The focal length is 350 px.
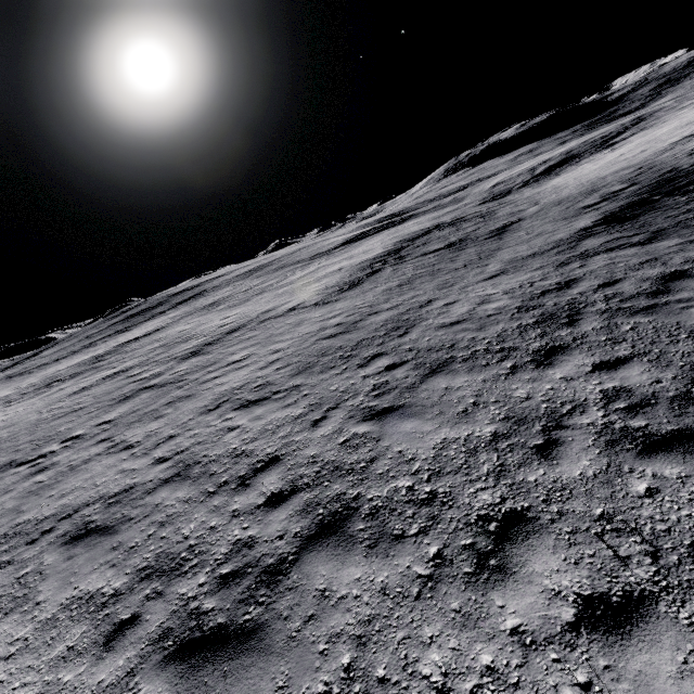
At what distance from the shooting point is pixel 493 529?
384 cm

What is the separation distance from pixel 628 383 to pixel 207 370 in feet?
43.0

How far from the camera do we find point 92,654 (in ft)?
13.4

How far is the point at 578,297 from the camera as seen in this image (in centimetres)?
855

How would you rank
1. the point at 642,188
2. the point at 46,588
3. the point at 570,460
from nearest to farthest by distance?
the point at 570,460 → the point at 46,588 → the point at 642,188

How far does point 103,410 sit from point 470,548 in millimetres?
15110

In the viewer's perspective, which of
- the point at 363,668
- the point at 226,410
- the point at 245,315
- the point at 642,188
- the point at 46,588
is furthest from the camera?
the point at 245,315

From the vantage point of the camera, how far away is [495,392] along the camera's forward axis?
612 centimetres

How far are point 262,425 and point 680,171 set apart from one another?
20107 millimetres

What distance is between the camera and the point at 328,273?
85.3 feet

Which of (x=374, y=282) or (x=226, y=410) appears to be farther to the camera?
(x=374, y=282)

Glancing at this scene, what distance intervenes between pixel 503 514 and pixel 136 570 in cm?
517

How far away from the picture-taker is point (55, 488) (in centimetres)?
857

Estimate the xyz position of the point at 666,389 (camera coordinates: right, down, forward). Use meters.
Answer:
(4.49, 0.60, 4.88)

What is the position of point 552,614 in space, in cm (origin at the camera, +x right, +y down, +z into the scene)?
(177, 230, 299)

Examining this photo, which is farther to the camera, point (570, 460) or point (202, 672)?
point (570, 460)

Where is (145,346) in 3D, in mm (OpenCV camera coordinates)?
(-16349, -44, 28203)

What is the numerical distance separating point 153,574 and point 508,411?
576cm

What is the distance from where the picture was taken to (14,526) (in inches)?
296

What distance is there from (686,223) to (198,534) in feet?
50.0

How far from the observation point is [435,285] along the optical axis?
1384 cm

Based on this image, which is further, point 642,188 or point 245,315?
point 245,315

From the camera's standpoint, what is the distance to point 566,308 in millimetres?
8219
